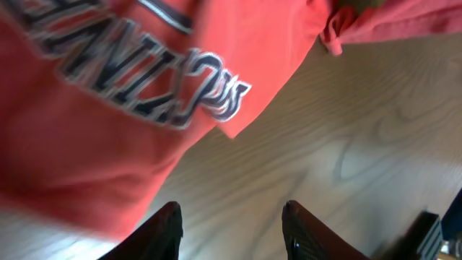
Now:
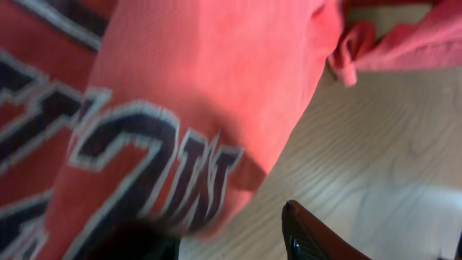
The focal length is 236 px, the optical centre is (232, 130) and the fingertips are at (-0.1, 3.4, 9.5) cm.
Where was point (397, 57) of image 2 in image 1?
[367, 31]
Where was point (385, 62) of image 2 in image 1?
[358, 36]
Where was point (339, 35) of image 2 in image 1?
[327, 17]
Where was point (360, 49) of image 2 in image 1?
[342, 27]
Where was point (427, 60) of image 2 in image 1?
[392, 36]
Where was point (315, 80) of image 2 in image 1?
[305, 51]
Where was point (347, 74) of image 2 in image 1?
[334, 47]
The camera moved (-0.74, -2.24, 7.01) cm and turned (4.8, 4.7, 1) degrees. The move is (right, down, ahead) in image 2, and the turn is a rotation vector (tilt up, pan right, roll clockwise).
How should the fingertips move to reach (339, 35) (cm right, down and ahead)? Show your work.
In image 1: (327, 17)
Lens distortion: small
Corrected for the turn = (327, 17) rotated by (-4.8, -4.7, -1) degrees = (301, 42)
Disparity in x = 301 - 339 = -38 px
Pixels from centre = 301 - 232 = 69 px
Depth = (focal length · move right - pixels from centre · move ahead) / disparity = (236 · (-0.74) - 69 · 7.01) / (-38) = (-174.64 - 483.69) / (-38) = -658.33 / (-38) = 17.3 cm
Right of the camera = (x - centre x) · depth / focal length = (339 - 232) · 17.3 / 236 = 7.8 cm
Down from the camera = (y - centre y) · depth / focal length = (35 - 130) · 17.3 / 236 = -7.0 cm
Offset = (right, down, depth) - fingertips = (7.8, -7.0, 17.3) - (-0.1, 3.4, 9.5) = (7.9, -10.4, 7.8) cm
Is that point where the fingertips would close? no
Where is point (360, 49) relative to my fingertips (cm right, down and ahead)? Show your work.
In image 1: (342, 27)
Lens distortion: small
Corrected for the turn = (342, 27) rotated by (-4.8, -4.7, -1) degrees = (315, 51)
Disparity in x = 315 - 360 = -45 px
Pixels from centre = 315 - 232 = 83 px
Depth = (focal length · move right - pixels from centre · move ahead) / disparity = (236 · (-0.74) - 83 · 7.01) / (-45) = (-174.64 - 581.83) / (-45) = -756.47 / (-45) = 16.8 cm
Right of the camera ≈ 9.2 cm
Down from the camera ≈ -5.9 cm
Offset = (right, down, depth) - fingertips = (9.2, -5.9, 16.8) - (-0.1, 3.4, 9.5) = (9.3, -9.3, 7.3) cm
Is that point where the fingertips would close? no
